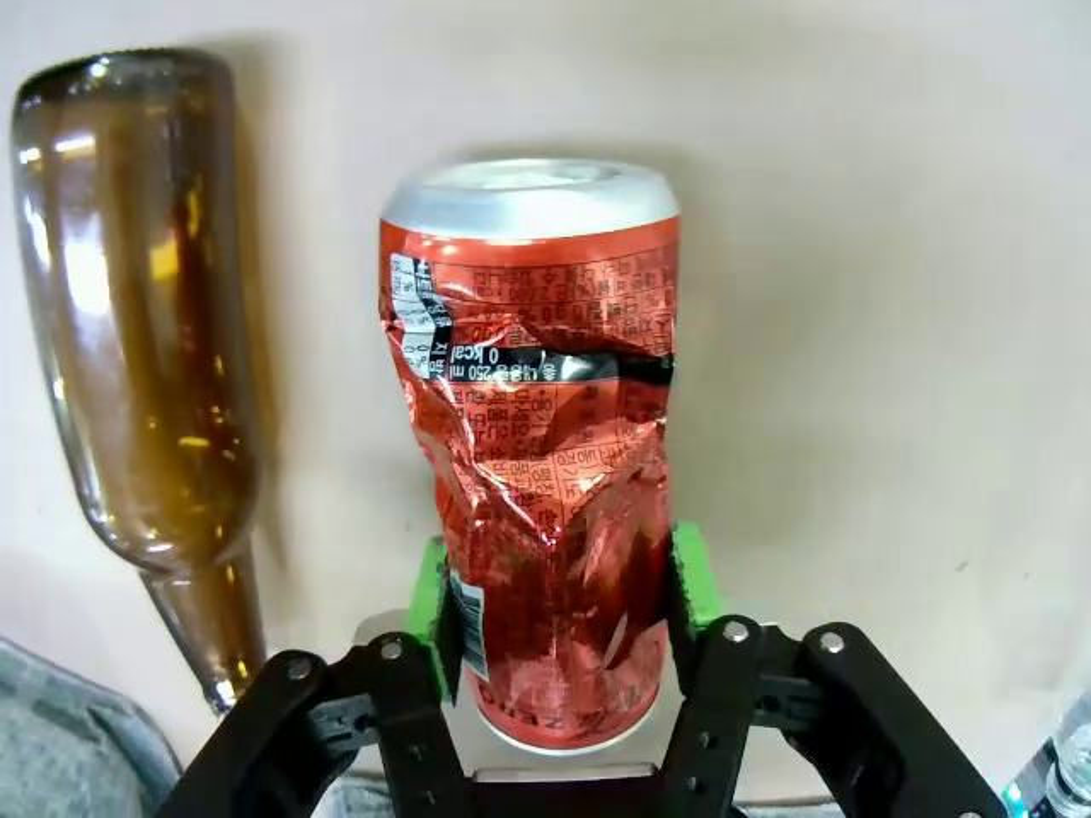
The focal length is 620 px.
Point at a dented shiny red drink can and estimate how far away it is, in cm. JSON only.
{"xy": [529, 271], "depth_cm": 9.2}
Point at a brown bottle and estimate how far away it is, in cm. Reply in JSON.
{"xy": [123, 140], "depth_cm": 9.1}
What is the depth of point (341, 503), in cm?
16.7
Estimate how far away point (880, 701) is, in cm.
8.2
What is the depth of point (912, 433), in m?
0.142
